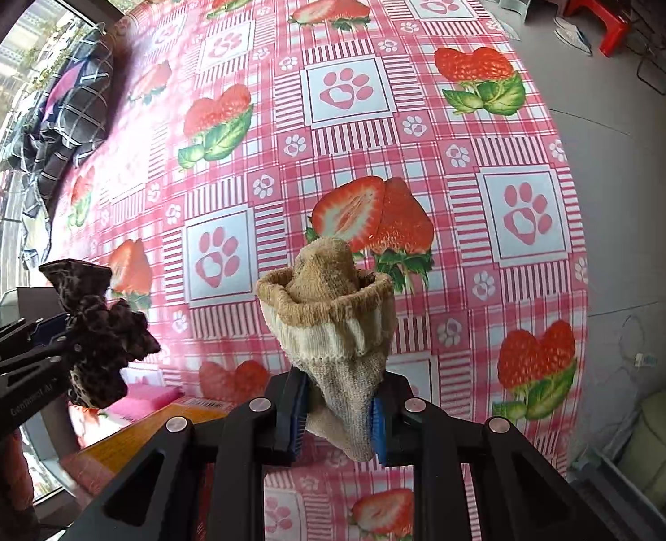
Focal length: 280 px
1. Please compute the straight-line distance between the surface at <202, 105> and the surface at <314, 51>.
About 11.9 centimeters, straight-line.
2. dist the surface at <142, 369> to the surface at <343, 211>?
Looks like 24.7 centimeters.
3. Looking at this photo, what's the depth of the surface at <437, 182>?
I'd say 18.0 centimeters.
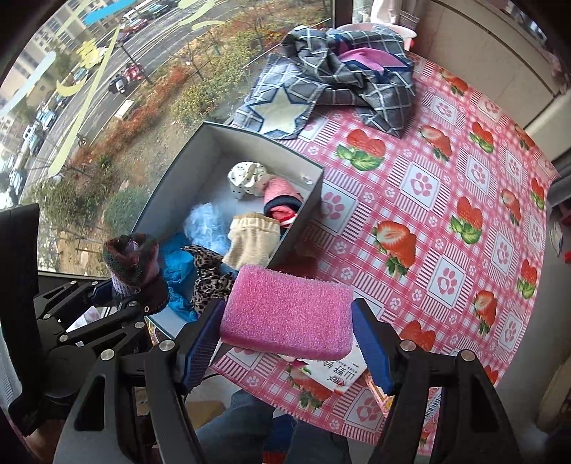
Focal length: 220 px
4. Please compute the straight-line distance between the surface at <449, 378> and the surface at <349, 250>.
About 27.8 centimeters, straight-line.
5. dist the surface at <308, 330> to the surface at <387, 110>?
Looks like 38.8 centimeters.
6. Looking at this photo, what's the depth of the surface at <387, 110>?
I'd say 31.2 centimeters.
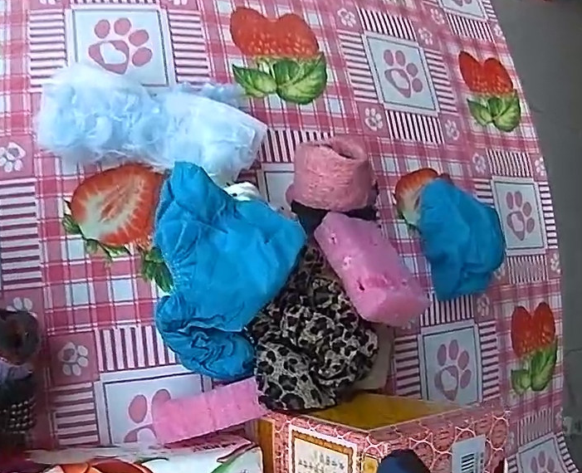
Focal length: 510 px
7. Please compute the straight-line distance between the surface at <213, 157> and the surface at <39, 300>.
About 13.1 centimeters, straight-line.
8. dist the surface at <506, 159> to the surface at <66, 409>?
Looks like 44.2 centimeters.
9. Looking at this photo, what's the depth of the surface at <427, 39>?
I'd say 46.0 centimeters.
